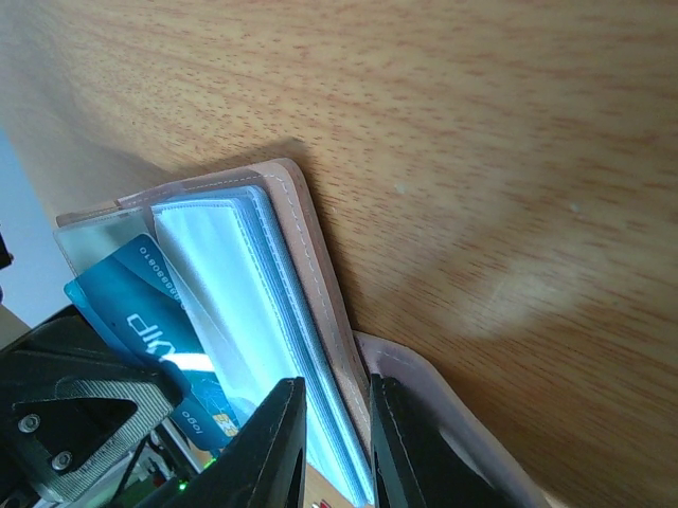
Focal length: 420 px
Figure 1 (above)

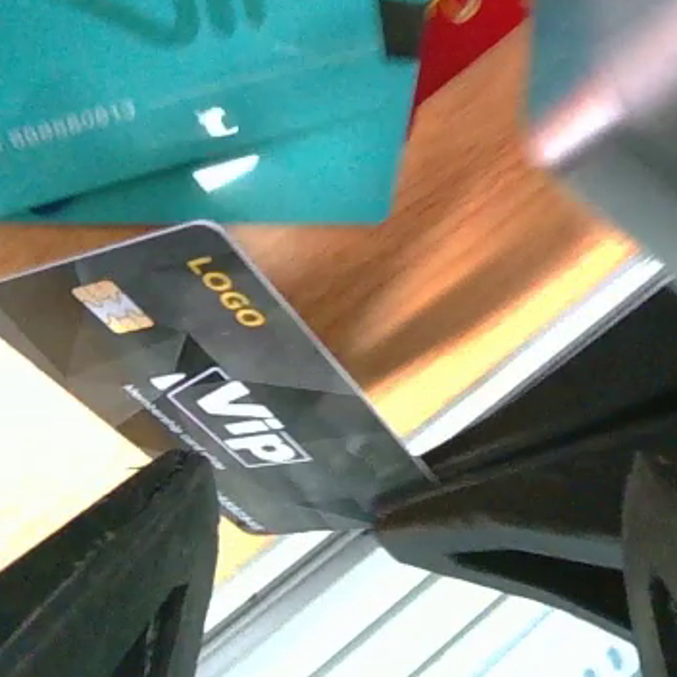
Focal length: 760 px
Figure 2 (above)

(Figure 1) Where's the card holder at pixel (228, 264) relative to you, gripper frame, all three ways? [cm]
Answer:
The move is 2.8 cm to the left, 2.3 cm up and 2.1 cm forward.
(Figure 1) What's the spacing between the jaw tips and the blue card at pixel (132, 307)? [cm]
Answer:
roughly 8.8 cm
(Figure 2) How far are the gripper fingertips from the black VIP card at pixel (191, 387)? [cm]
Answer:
Distance is 5.5 cm.
